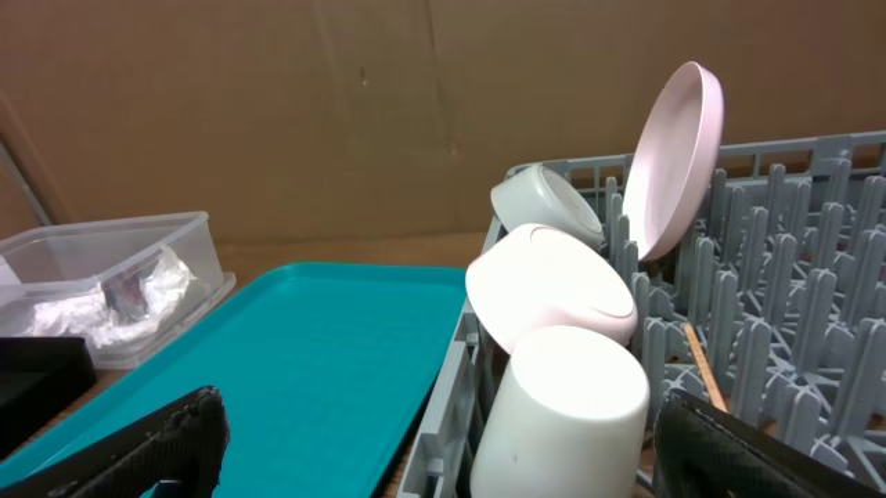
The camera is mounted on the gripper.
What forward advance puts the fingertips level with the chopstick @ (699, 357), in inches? around 7.4 inches
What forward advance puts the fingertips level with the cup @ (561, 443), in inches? around 1.9 inches
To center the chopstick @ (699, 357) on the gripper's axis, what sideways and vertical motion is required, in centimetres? right by 18.5 centimetres, then down by 13.4 centimetres
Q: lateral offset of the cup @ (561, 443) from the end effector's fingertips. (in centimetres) right by 4.5 centimetres
